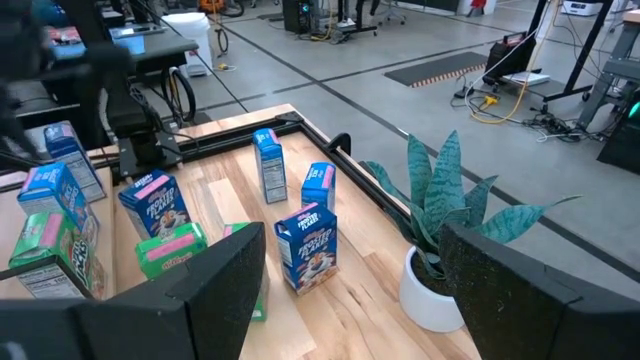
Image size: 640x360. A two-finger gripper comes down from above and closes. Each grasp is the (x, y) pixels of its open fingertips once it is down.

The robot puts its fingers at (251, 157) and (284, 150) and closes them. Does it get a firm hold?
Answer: Yes

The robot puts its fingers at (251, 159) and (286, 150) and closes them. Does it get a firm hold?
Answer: Yes

